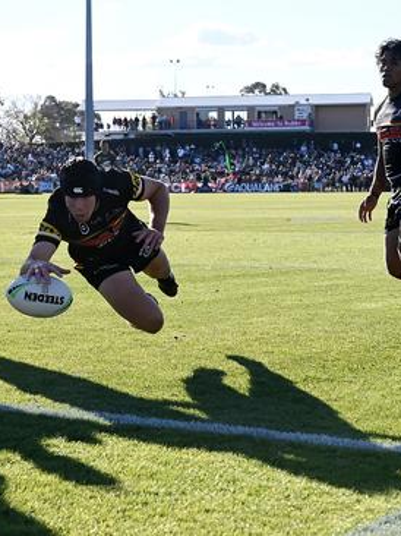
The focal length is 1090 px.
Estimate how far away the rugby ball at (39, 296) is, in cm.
649.2
